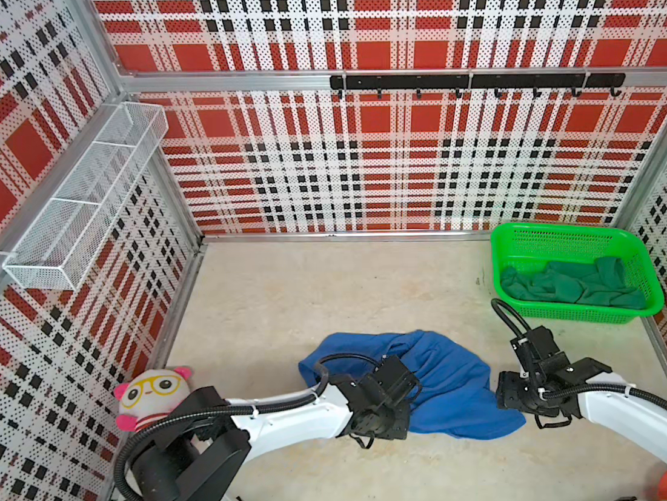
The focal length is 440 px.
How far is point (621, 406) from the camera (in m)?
0.554
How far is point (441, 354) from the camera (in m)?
0.979
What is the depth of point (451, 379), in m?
0.925
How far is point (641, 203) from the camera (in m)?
1.139
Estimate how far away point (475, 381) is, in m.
0.934
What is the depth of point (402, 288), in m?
1.125
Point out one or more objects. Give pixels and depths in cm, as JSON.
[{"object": "green plastic basket", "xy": [586, 274], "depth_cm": 112.0}, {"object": "green tank top", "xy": [601, 282], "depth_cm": 110.9}]
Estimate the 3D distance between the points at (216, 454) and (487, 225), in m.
1.005
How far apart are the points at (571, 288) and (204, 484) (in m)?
0.859
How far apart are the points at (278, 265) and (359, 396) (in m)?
0.626
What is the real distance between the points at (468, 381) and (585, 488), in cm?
28.4
